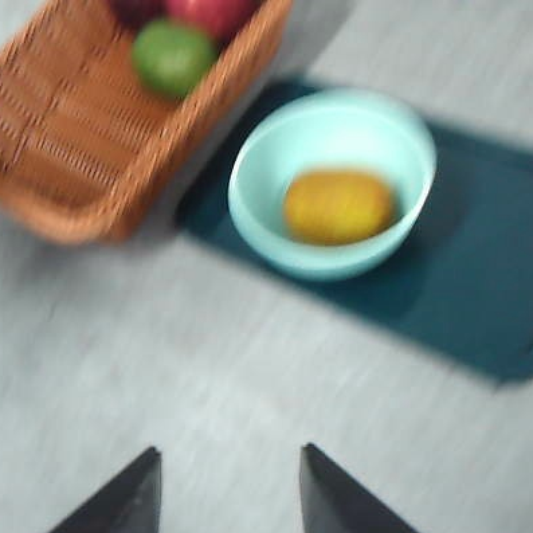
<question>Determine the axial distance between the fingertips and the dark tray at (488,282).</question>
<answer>Around 25.1 cm</answer>
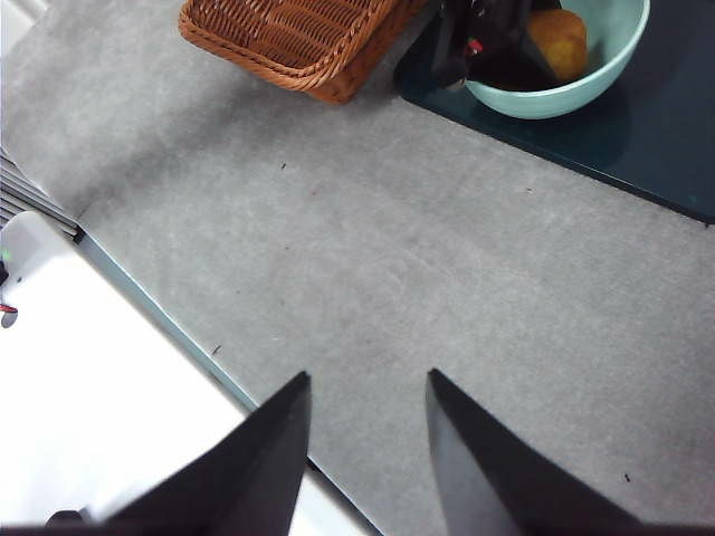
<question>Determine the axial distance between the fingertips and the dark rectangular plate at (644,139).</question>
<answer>Around 22.4 cm</answer>
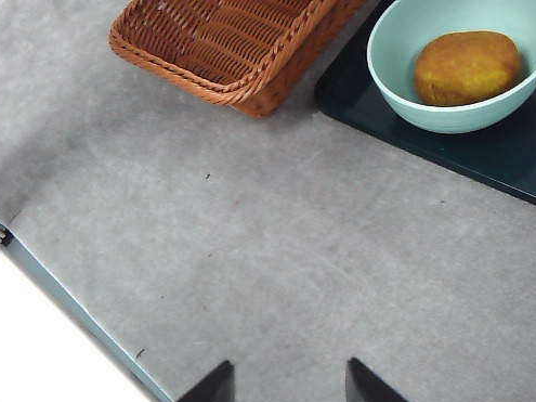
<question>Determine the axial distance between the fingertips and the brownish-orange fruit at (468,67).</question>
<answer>Around 24.5 cm</answer>
